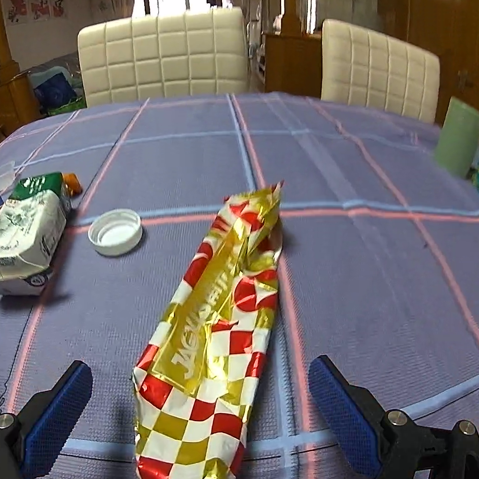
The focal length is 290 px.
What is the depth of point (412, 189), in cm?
23.6
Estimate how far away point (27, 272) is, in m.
0.152
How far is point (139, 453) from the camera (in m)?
0.095
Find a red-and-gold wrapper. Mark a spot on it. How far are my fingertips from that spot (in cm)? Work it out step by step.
Where the fingertips would meet: pixel (202, 360), depth ≈ 12.9 cm
Red-and-gold wrapper: pixel (196, 375), depth ≈ 12.7 cm
Ahead = object depth − fingertip depth = 12.7 − 12.9 = -0.2 cm
Right of the fingertips ≈ -0.3 cm
Down from the fingertips ≈ 0.6 cm
Distance = √(ahead² + right² + down²) = √((-0.2)² + (-0.3)² + 0.6²) = 0.7 cm
